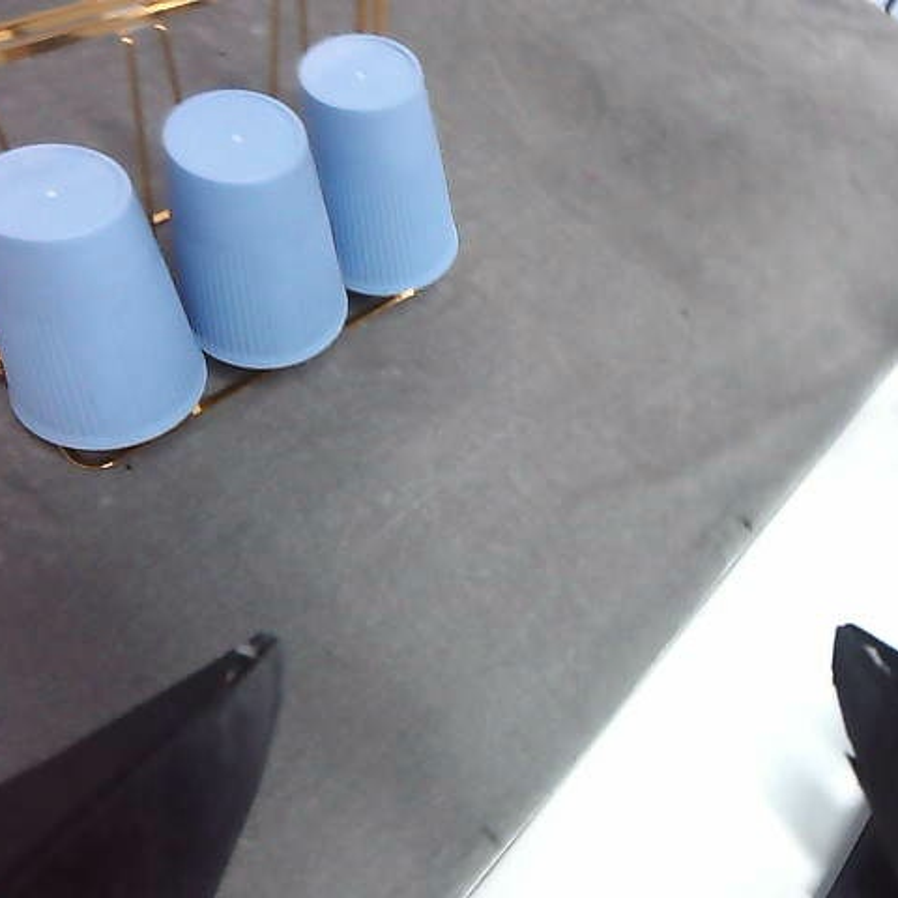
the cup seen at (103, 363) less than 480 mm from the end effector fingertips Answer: yes
